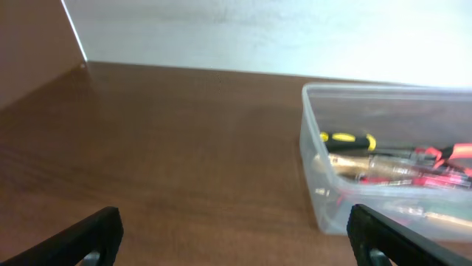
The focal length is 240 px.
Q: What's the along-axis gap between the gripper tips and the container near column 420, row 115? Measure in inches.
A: about 10.9 in
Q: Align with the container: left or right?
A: right
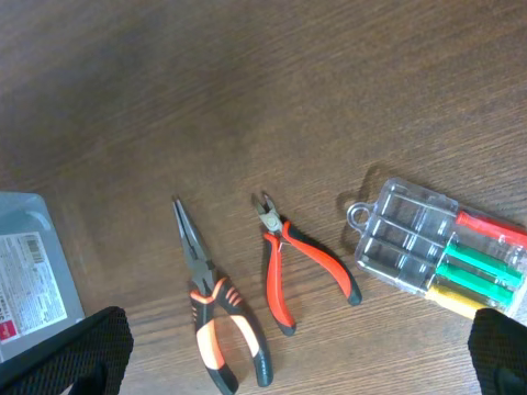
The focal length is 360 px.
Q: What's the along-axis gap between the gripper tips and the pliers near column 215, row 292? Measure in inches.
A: about 6.1 in
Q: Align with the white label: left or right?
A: left
